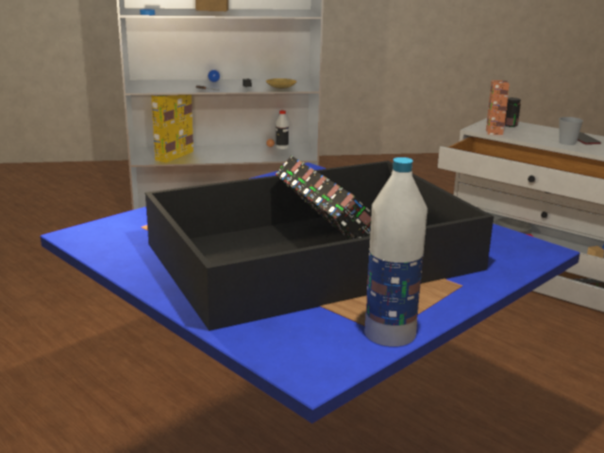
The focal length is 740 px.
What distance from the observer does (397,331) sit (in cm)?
121.7

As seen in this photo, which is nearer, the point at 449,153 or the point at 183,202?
the point at 183,202

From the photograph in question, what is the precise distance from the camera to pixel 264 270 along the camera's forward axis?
127.2 cm

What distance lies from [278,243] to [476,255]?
422 mm

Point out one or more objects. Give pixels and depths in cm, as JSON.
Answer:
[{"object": "box", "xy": [327, 199], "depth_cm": 143.9}, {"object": "bottle", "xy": [395, 259], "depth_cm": 116.6}]

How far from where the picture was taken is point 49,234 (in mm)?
1639

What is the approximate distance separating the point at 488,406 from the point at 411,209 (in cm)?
125.6

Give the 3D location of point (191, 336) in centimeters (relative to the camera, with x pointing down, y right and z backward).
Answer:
(18.9, -19.1, -126.9)

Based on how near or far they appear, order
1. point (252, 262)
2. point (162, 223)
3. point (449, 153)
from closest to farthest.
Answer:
1. point (252, 262)
2. point (162, 223)
3. point (449, 153)

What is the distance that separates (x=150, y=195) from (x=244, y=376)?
20.39 inches

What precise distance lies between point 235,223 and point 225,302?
0.42 meters

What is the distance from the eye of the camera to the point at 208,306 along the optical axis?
1.25 m

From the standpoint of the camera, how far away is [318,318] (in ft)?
4.31

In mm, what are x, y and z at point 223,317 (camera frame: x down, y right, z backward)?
(157, -136, -1269)

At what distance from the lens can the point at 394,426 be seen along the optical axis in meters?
2.10

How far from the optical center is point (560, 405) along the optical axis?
2204 millimetres

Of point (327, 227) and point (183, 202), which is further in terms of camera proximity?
point (327, 227)

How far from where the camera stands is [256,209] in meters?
1.67
